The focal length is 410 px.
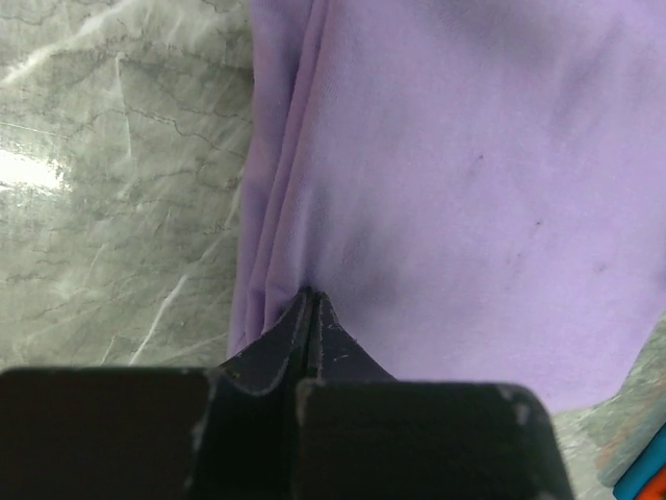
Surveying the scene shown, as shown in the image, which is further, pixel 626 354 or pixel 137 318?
pixel 626 354

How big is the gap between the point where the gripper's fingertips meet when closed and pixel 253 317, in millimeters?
24

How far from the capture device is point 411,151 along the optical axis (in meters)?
0.138

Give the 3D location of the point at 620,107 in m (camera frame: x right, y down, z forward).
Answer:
(0.112, -0.056, 0.156)

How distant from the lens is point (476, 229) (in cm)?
16.2

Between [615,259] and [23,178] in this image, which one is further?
[615,259]

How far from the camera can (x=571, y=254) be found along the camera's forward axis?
189 mm

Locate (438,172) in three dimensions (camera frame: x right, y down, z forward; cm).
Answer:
(3.8, -2.9, 14.5)

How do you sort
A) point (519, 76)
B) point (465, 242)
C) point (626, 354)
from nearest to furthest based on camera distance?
point (519, 76) → point (465, 242) → point (626, 354)

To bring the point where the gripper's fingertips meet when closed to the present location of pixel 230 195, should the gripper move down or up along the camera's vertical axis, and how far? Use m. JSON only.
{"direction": "up", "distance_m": 0.037}

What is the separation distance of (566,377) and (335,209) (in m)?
0.180

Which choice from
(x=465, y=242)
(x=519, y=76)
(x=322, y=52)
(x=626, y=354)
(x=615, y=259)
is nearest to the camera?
(x=322, y=52)

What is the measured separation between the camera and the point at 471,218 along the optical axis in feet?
0.523

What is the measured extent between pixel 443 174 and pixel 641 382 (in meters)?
0.341

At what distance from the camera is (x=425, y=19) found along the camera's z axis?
11.8 centimetres

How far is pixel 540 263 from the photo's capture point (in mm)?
184

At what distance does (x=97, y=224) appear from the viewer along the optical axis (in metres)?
0.128

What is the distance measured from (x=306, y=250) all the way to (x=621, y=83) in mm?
132

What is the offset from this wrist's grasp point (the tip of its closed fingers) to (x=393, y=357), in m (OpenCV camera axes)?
(0.033, 0.029, 0.030)

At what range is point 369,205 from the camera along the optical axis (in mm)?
142

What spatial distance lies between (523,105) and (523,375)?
0.460 feet

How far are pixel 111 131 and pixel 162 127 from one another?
0.55 inches

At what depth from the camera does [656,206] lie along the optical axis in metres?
0.194

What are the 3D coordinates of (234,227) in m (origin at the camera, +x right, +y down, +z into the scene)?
(-0.034, -0.009, 0.145)

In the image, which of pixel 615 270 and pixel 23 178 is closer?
pixel 23 178

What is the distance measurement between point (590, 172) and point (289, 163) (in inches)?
5.07

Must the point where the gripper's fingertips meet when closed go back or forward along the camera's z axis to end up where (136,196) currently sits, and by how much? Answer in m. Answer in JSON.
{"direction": "back", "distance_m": 0.021}
